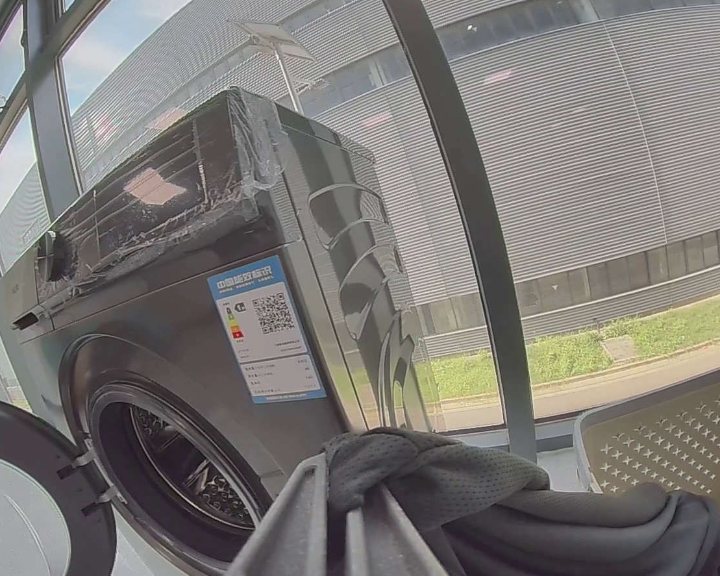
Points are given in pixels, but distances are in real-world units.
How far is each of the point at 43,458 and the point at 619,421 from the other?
910 mm

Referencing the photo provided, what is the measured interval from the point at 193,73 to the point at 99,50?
2.309 ft

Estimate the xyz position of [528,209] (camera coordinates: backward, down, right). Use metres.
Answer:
(-0.741, -0.181, 0.396)

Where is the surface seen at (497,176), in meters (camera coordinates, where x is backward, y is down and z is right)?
(-0.735, -0.256, 0.321)

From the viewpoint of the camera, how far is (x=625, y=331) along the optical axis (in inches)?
29.90

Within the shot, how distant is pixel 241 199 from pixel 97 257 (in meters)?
0.188

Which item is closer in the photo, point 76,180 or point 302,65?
point 302,65

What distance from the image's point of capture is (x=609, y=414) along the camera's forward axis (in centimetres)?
44.9

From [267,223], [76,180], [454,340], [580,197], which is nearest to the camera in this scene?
[267,223]

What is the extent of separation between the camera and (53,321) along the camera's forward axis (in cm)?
34.2

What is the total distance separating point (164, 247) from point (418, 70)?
63.4cm

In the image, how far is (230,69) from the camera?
0.880m

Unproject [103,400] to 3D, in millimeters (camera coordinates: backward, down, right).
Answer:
(-356, 152, -333)

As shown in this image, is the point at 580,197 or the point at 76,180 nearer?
the point at 580,197

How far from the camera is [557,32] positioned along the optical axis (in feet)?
1.936

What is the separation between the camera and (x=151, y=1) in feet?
3.004

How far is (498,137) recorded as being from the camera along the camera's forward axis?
27.83 inches

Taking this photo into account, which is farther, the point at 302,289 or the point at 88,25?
the point at 88,25

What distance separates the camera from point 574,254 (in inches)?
29.15

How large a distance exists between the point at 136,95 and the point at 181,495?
1367mm

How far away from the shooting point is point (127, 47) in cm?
99.9

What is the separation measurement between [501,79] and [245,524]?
1019 millimetres

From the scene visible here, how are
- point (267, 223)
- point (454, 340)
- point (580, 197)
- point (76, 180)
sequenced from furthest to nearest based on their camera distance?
point (76, 180), point (454, 340), point (580, 197), point (267, 223)
